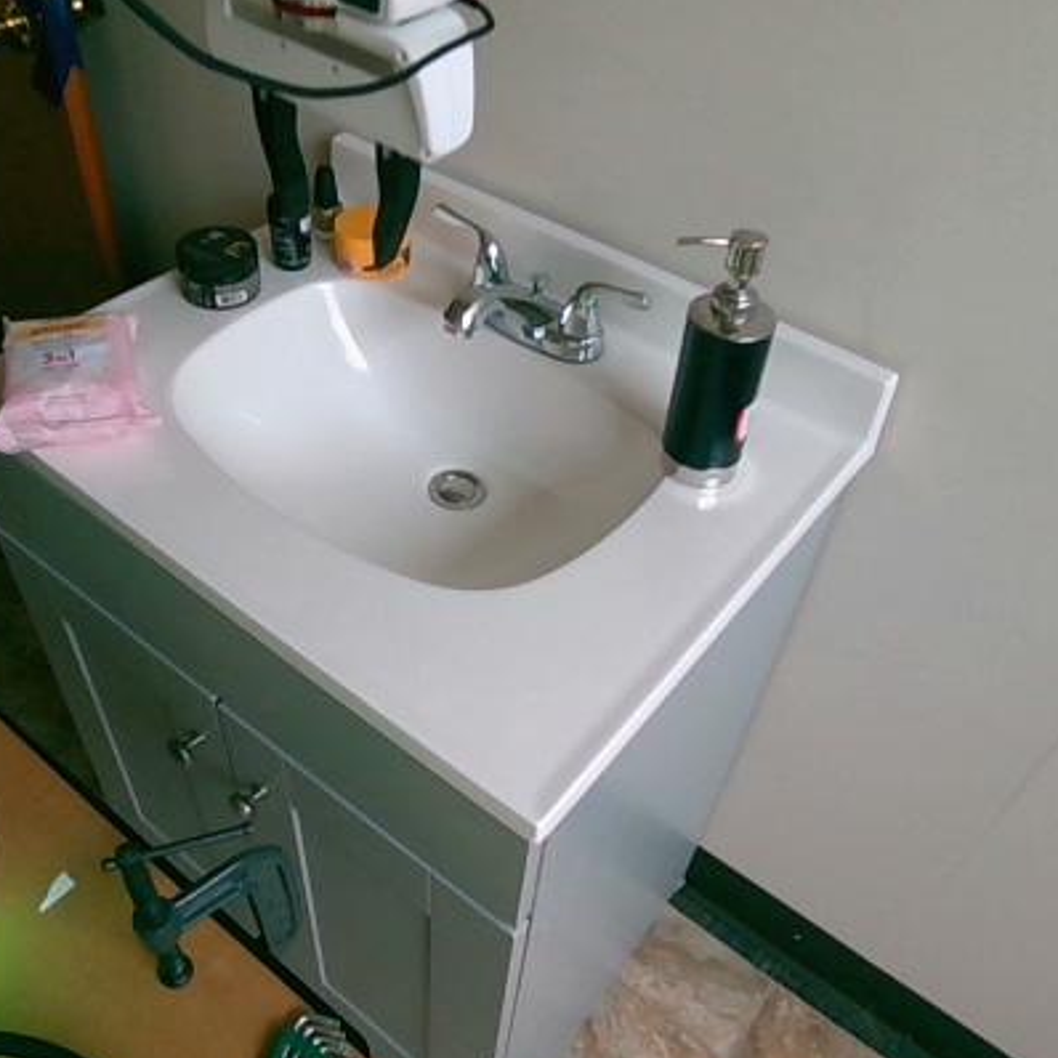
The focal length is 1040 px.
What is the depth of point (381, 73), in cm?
58.2
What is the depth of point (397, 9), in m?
0.533
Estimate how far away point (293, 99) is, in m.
0.675
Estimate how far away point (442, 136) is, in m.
0.588
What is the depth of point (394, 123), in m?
0.596
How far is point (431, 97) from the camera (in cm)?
56.7
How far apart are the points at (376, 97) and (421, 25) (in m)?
0.055
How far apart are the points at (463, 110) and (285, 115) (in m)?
0.148
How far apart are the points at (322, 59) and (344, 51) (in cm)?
1.8
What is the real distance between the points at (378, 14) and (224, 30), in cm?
15.5
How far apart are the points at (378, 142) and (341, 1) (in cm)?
8.8
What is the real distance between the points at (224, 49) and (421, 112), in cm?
16.8
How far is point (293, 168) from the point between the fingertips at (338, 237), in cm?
5.4
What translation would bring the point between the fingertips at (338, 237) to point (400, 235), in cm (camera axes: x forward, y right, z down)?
-3.1, 4.4, 0.7
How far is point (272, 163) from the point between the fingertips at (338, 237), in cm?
6.4
